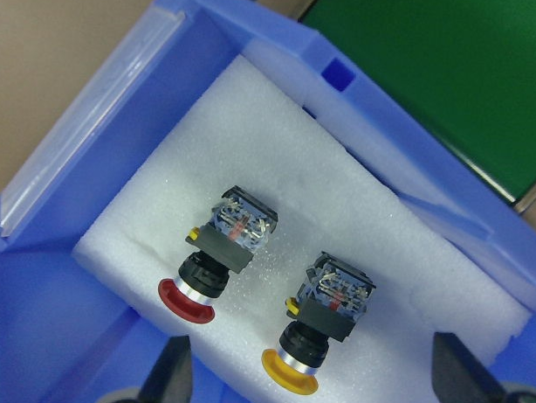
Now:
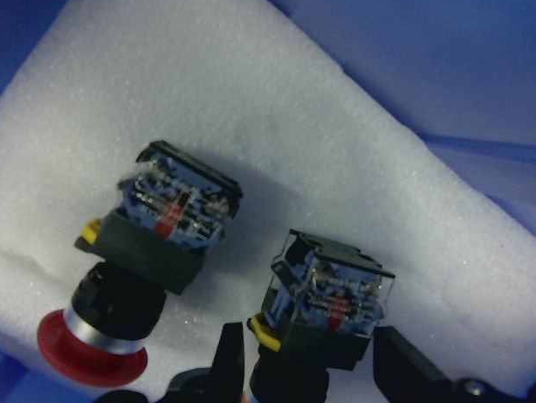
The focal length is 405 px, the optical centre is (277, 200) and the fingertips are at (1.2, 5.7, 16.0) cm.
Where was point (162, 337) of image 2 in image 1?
[223, 305]
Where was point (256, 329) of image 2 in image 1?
[288, 303]
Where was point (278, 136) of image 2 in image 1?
[304, 187]
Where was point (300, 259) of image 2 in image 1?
[321, 265]
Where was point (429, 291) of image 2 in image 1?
[399, 296]
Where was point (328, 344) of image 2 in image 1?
[328, 320]
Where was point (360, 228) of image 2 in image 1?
[353, 248]
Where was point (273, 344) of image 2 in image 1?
[294, 310]
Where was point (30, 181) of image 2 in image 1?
[159, 202]
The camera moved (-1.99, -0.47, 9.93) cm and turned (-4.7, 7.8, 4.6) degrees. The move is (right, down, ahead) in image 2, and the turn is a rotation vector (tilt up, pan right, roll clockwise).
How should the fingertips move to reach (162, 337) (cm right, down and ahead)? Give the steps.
In image 1: (223, 305)
Lens distortion: small
Corrected for the turn = (223, 305) rotated by (4.7, -7.8, -4.6) degrees = (175, 279)
Disparity in y = 279 - 337 = -58 px
Pixels from centre = 279 - 200 = 79 px
Depth = (focal length * move down - pixels from centre * move ahead) / disparity = (405 * (-0.47) - 79 * 9.93) / (-58) = (-190.35 - 784.47) / (-58) = -974.82 / (-58) = 16.8 cm
Right of the camera = (x - centre x) * depth / focal length = (162 - 277) * 16.8 / 405 = -4.8 cm
Down from the camera = (y - centre y) * depth / focal length = (337 - 200) * 16.8 / 405 = 5.7 cm
From the fingertips = (right, down, depth) - fingertips = (-4.8, 5.7, 16.8) - (1.2, 5.7, 16.0) = (-6.0, 0.0, 0.8) cm
Between the fingers? no
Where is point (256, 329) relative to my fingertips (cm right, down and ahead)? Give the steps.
In image 1: (288, 303)
Lens distortion: small
Corrected for the turn = (288, 303) rotated by (4.7, -7.8, -4.6) degrees = (240, 270)
Disparity in y = 270 - 329 = -59 px
Pixels from centre = 270 - 200 = 70 px
Depth = (focal length * move down - pixels from centre * move ahead) / disparity = (405 * (-0.47) - 70 * 9.93) / (-59) = (-190.35 - 695.1) / (-59) = -885.45 / (-59) = 15.0 cm
Right of the camera = (x - centre x) * depth / focal length = (256 - 277) * 15.0 / 405 = -0.8 cm
Down from the camera = (y - centre y) * depth / focal length = (329 - 200) * 15.0 / 405 = 4.8 cm
From the fingertips = (right, down, depth) - fingertips = (-0.8, 4.8, 15.0) - (1.2, 5.7, 16.0) = (-2.0, -0.9, -1.0) cm
Between the fingers? maybe
